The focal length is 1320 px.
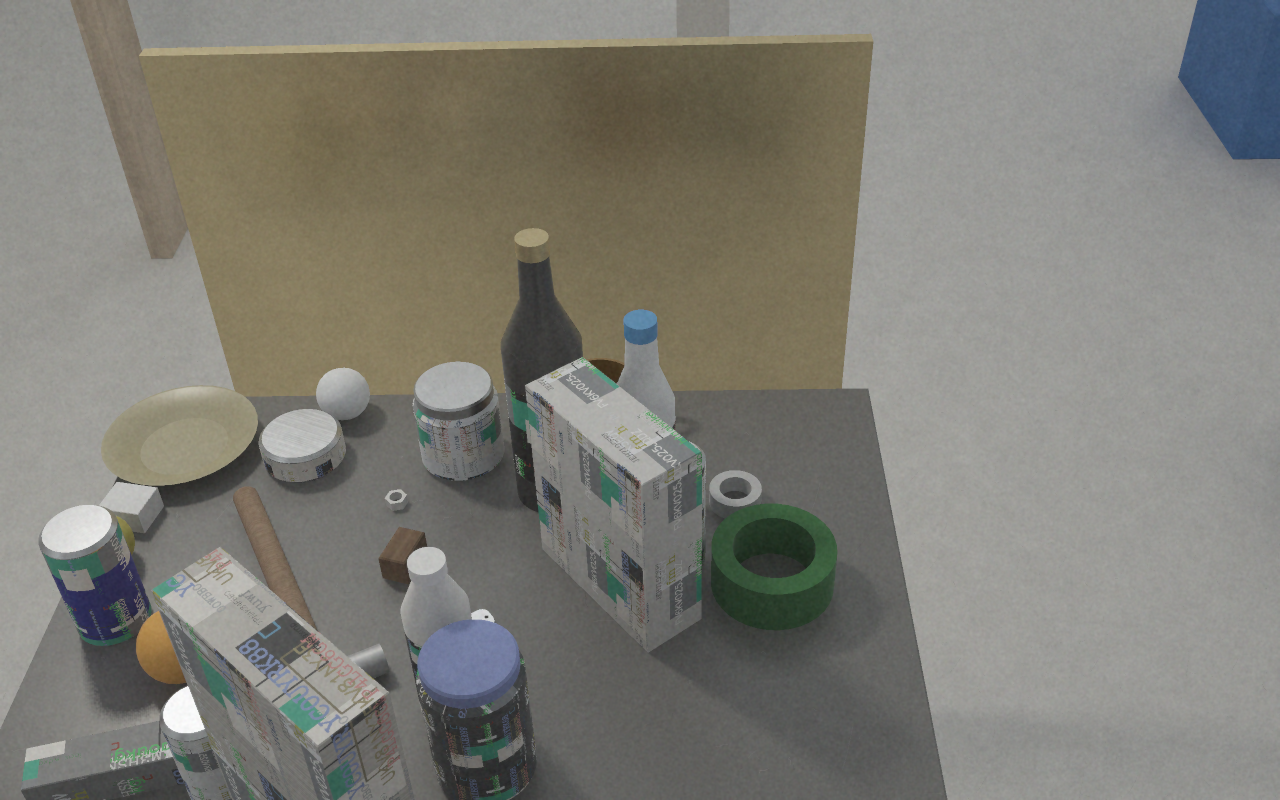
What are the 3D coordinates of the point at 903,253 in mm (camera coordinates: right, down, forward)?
(651, -362, 3262)

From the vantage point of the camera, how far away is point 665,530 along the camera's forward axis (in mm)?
1097

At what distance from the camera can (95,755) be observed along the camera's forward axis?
106.5 centimetres

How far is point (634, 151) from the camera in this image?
5.064 feet

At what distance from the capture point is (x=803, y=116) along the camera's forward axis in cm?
151.2

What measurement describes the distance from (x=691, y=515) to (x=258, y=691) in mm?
426

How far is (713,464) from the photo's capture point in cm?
136.6

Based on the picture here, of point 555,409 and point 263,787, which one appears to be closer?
point 263,787

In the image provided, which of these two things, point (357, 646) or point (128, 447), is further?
point (128, 447)

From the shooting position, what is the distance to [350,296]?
66.17 inches

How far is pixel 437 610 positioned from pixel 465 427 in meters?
0.303

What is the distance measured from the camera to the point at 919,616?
7.754 ft

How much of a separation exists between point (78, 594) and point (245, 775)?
31.7 centimetres

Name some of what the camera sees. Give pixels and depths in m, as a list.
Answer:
- jar (477, 711): 0.981 m
- box (618, 501): 1.094 m

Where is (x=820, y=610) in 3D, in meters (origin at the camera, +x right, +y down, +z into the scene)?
(0.164, 0.192, 1.201)

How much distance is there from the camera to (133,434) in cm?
141.1

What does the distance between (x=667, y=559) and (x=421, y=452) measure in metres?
0.353

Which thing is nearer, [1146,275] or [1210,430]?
[1210,430]
